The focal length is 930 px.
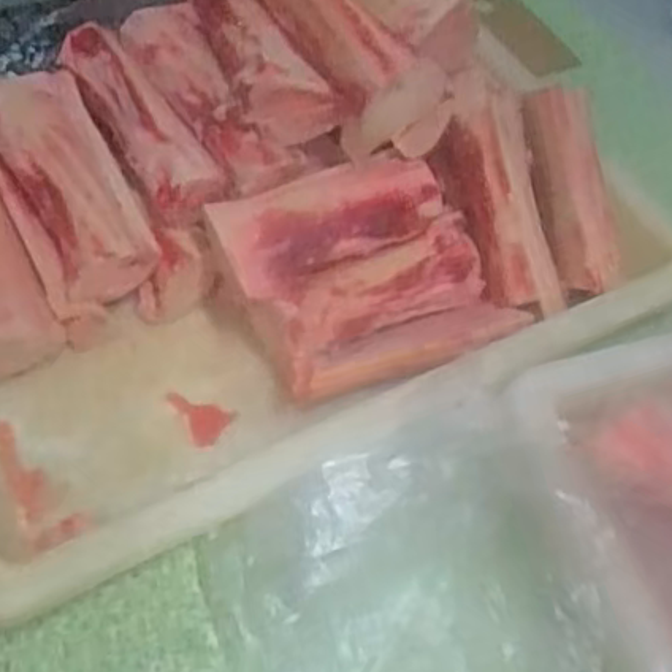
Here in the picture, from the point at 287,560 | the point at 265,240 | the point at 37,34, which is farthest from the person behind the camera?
the point at 37,34

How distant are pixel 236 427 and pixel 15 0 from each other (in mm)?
532

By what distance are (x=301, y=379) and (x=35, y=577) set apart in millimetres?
216

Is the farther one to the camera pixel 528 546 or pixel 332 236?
pixel 332 236

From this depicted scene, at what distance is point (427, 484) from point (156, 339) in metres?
0.263

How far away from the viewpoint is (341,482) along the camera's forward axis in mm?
602

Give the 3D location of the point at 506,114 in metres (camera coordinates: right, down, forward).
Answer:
(0.143, -0.185, 0.761)

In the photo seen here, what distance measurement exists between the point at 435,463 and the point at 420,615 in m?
0.096

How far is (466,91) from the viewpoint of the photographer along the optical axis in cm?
73.2

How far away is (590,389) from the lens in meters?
0.678

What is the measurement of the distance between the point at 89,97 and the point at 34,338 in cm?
22.0

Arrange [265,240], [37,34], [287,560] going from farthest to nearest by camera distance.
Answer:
[37,34]
[265,240]
[287,560]

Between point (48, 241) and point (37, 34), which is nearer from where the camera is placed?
point (48, 241)

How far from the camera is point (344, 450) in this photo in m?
0.612

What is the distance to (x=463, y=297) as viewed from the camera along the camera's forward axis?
758 mm

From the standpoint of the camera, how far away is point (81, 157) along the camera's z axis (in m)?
0.745

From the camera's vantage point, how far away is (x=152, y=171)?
0.724 meters

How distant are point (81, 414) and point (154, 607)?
0.155 meters

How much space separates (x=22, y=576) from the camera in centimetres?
56.9

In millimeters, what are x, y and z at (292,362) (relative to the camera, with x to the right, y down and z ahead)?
(-31, 17, 674)

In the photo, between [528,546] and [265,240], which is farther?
[265,240]

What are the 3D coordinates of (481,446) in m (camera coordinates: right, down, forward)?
(0.090, 0.067, 0.604)

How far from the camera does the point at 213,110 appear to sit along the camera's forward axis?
2.342ft
